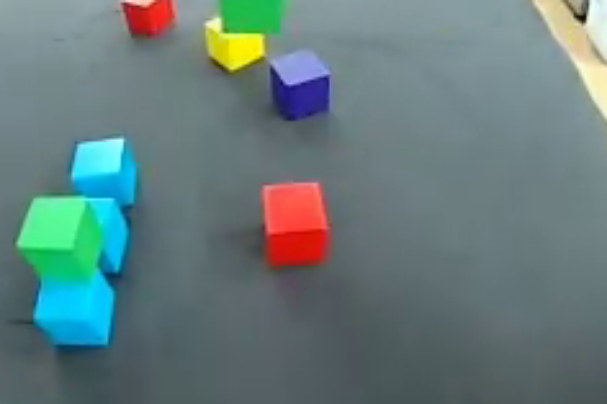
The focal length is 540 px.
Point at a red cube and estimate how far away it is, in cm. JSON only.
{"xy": [294, 209], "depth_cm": 27.3}
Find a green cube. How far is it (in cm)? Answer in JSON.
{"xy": [60, 243], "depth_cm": 23.4}
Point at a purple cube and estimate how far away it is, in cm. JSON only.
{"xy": [299, 75], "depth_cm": 33.2}
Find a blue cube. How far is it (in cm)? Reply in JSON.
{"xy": [104, 165], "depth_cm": 29.8}
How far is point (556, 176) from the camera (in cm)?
31.2
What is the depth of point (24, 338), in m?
0.273
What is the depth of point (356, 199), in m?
0.311
